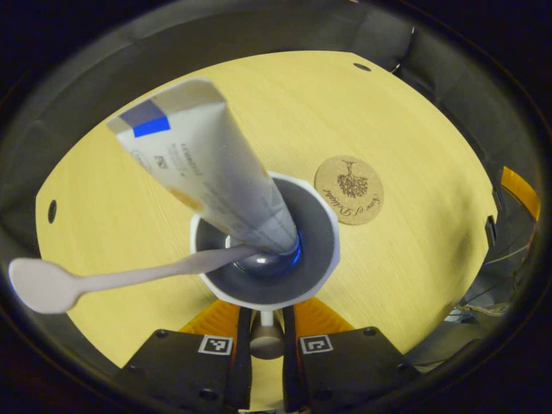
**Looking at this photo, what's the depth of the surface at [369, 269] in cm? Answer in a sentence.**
The surface at [369, 269] appears at a camera distance of 19.0 cm.

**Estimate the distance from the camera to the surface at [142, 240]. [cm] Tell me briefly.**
The depth of the surface at [142, 240] is 17.8 cm.

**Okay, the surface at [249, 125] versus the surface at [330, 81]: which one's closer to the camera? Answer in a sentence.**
Of the surface at [249, 125] and the surface at [330, 81], nearest the camera position is the surface at [249, 125].

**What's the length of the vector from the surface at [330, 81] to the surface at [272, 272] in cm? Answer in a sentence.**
The actual distance between the surface at [330, 81] and the surface at [272, 272] is close to 39.1 cm.

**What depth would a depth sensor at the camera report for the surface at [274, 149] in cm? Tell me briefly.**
The surface at [274, 149] is at a depth of 21.8 cm.

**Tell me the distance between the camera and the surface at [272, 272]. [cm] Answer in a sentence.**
By my estimate, the surface at [272, 272] is 14.3 cm from the camera.

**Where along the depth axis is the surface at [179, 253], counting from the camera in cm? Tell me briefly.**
The surface at [179, 253] is at a depth of 17.9 cm.

